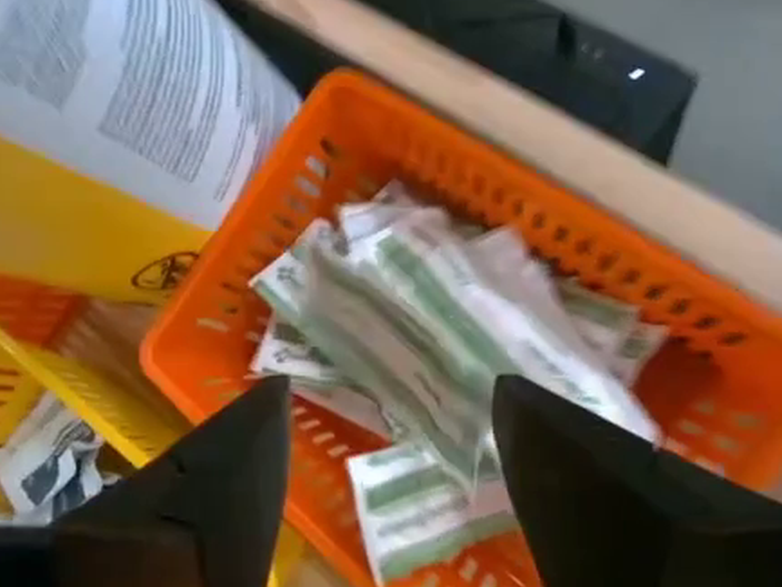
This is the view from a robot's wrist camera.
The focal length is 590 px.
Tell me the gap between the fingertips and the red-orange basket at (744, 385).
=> 4in in a straight line.
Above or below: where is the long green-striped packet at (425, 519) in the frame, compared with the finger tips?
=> In the frame, the long green-striped packet at (425, 519) is below the finger tips.
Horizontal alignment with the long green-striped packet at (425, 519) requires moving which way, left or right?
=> That's right.
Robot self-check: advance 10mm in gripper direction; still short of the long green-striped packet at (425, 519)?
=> yes
